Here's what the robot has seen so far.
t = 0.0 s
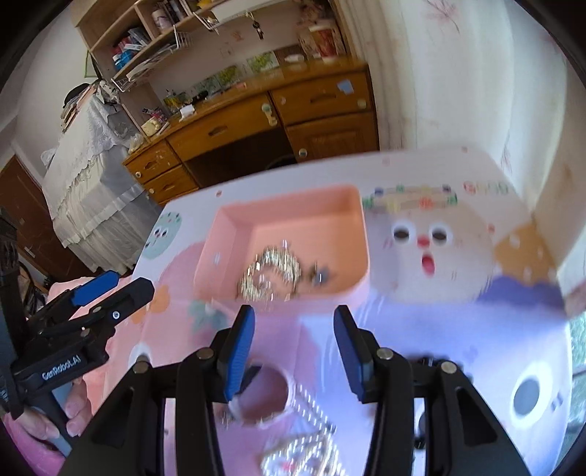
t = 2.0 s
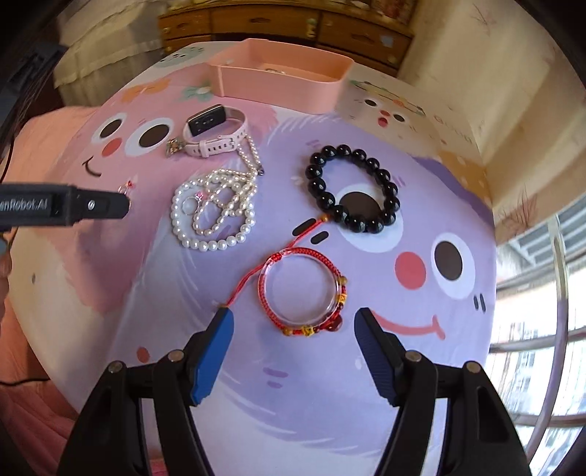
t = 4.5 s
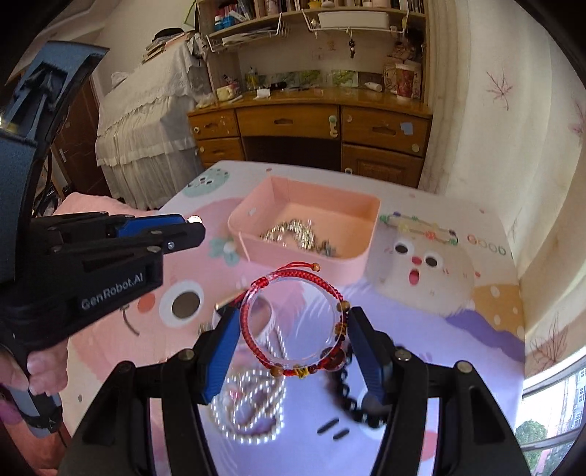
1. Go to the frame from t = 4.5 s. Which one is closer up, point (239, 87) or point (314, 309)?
point (314, 309)
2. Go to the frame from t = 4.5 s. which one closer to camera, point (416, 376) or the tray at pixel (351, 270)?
point (416, 376)
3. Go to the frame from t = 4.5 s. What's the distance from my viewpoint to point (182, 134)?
around 108.5cm
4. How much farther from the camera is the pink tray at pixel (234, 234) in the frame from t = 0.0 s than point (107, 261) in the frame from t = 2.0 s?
15.2cm
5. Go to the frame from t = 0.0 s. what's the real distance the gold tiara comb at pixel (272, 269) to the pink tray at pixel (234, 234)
around 9.1cm
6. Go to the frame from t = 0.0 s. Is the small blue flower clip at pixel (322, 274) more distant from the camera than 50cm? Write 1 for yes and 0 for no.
0
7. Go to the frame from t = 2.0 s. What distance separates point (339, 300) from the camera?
around 15.3cm
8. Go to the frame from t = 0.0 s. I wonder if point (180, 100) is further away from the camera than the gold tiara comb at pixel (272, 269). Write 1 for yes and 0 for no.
1
